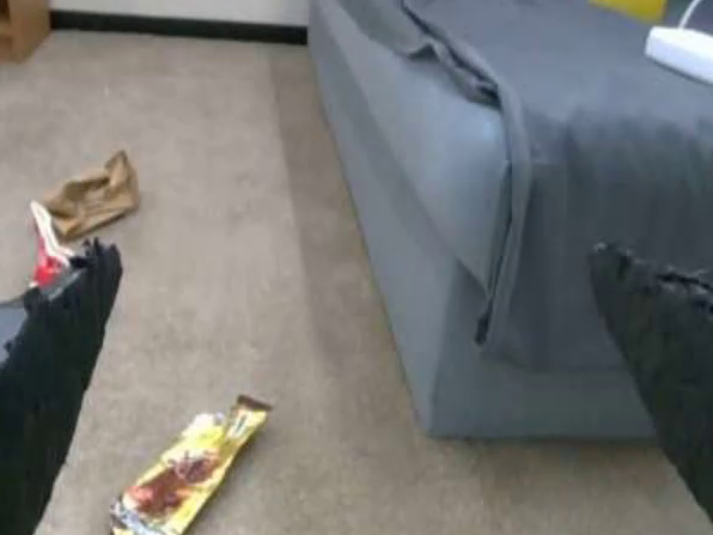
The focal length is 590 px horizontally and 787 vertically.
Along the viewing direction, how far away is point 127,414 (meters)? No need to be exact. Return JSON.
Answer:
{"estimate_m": 0.65}
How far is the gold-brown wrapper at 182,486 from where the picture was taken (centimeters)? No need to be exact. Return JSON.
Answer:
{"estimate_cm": 58}
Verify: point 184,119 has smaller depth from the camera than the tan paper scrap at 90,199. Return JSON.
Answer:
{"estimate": false}
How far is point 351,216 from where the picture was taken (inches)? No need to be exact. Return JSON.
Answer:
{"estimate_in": 43}
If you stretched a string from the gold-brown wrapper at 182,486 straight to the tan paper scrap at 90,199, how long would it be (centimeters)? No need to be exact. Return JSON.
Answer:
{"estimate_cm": 50}
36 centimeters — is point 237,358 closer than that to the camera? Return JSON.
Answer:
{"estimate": false}
